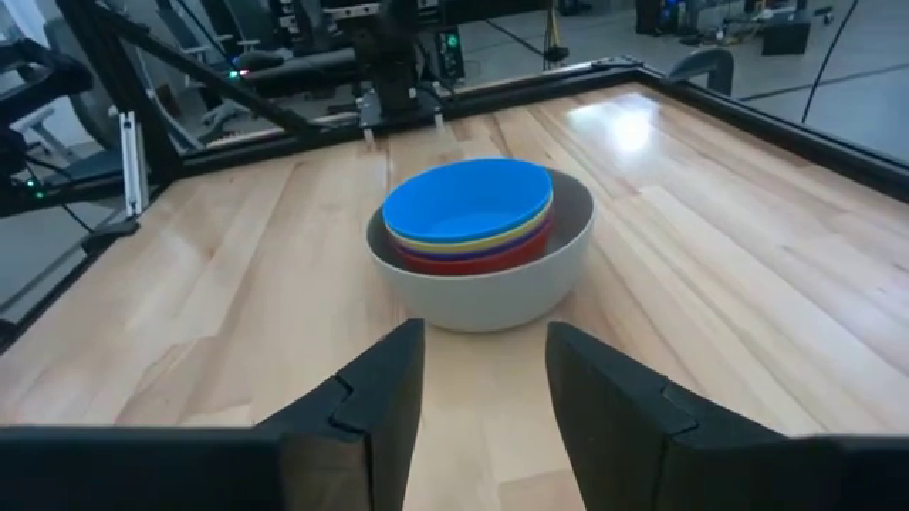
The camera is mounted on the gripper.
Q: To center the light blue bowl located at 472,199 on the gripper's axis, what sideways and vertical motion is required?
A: Right 1 cm; down 3 cm.
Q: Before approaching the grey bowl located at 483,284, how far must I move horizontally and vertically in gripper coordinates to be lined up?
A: Right 1 cm; down 5 cm.
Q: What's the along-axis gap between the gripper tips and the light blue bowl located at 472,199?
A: Roughly 27 cm.
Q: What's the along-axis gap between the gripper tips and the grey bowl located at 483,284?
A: Roughly 14 cm.
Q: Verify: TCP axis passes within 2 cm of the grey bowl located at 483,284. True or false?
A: False.
